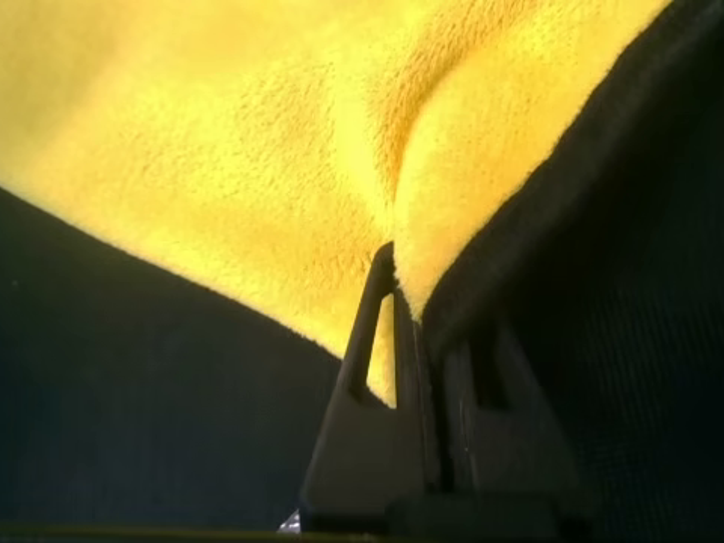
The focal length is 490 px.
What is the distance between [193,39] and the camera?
0.149m

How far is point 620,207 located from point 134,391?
0.167 m

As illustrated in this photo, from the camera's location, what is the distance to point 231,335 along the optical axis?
16.1cm

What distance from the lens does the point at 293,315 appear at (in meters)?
0.140

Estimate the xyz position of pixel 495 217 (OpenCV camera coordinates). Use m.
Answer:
(0.030, -0.012, 0.108)

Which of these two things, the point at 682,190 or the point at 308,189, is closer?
the point at 682,190

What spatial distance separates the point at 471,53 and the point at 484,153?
0.082ft

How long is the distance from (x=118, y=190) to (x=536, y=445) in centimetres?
14.8

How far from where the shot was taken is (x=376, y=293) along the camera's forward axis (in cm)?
11.2

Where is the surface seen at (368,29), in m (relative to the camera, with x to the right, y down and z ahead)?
(0.002, -0.063, 0.128)

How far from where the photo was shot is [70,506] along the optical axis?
193mm

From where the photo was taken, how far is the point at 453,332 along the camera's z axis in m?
0.096

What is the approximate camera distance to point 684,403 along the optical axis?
110 millimetres

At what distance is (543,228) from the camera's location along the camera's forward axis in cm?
10.8

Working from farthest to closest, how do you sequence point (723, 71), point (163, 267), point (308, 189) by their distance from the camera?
point (163, 267) → point (308, 189) → point (723, 71)

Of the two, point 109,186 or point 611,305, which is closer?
point 611,305

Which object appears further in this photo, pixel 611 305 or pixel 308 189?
pixel 308 189

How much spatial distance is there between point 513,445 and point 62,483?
0.633 ft

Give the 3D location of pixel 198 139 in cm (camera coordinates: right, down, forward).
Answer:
(-4.9, -3.9, 14.8)

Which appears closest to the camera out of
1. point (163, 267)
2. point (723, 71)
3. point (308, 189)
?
point (723, 71)

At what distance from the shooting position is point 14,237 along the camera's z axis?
0.654 feet

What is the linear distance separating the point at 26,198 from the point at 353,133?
132mm

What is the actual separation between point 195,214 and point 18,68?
0.092 meters
